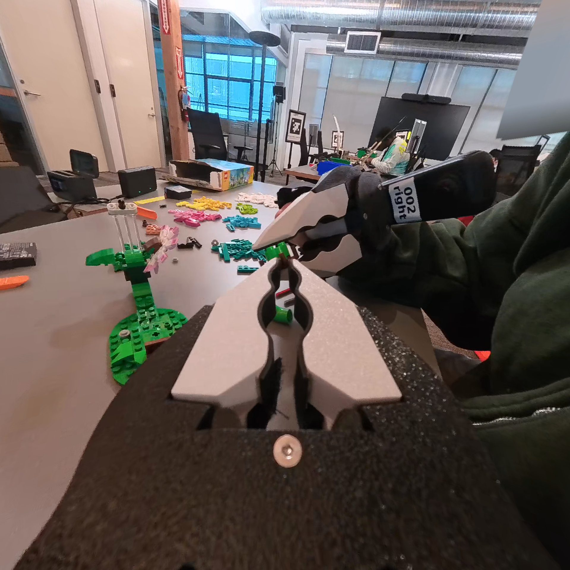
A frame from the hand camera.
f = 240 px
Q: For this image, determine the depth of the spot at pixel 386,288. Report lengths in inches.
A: 12.7 inches.
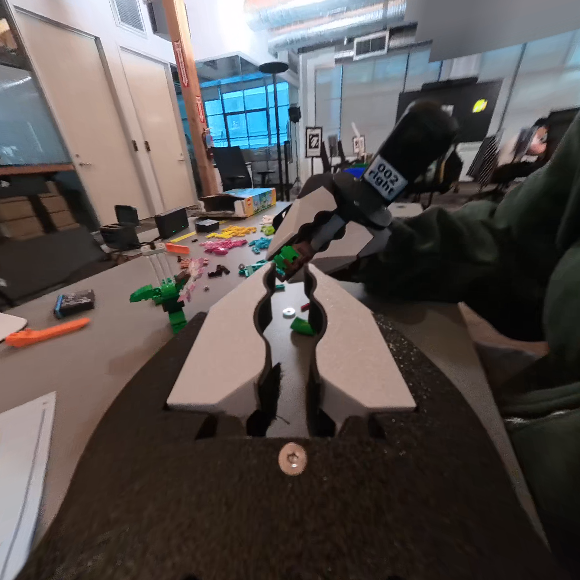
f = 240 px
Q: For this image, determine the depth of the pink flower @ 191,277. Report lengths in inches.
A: 11.2 inches.
